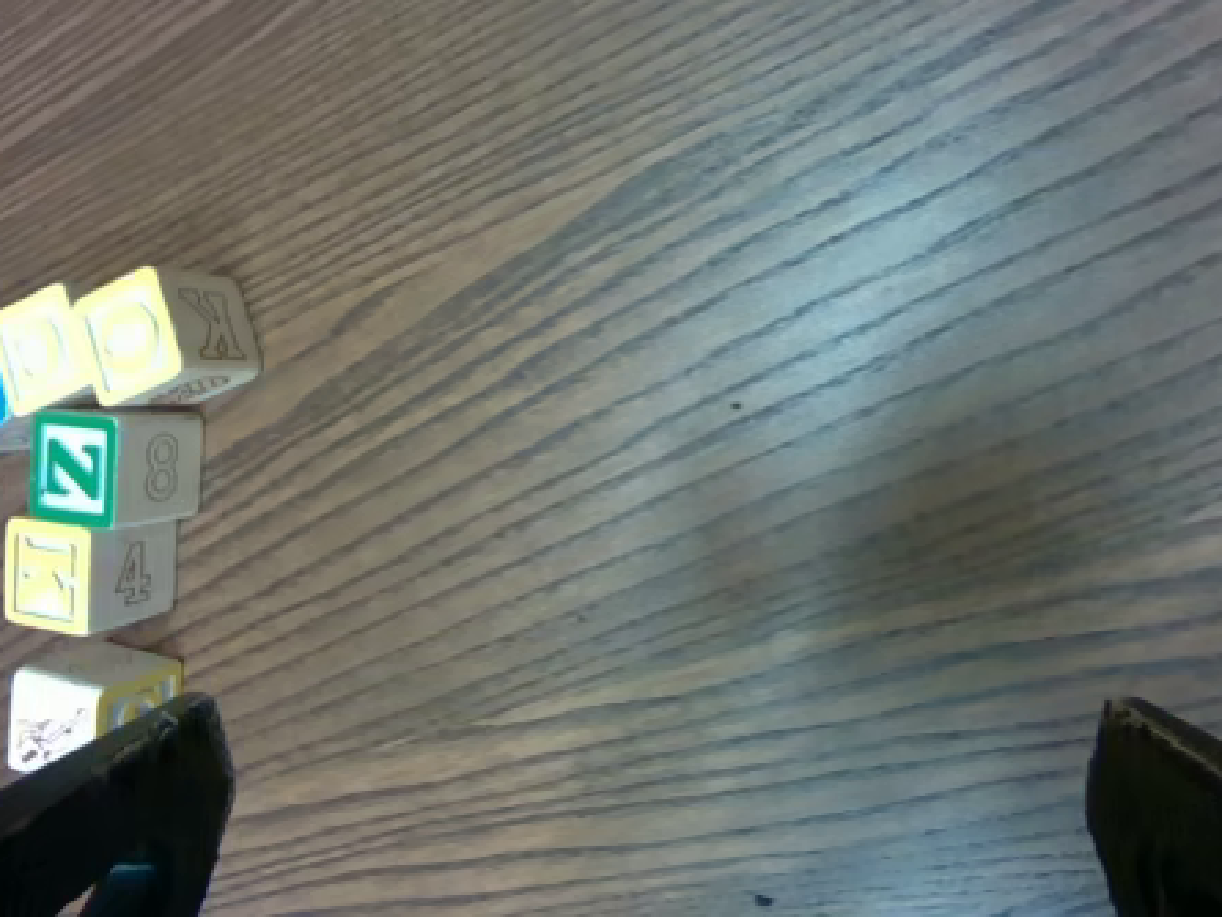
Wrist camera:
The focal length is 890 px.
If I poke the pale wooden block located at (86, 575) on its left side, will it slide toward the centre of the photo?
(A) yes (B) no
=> A
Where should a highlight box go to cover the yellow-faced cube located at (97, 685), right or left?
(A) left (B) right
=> A
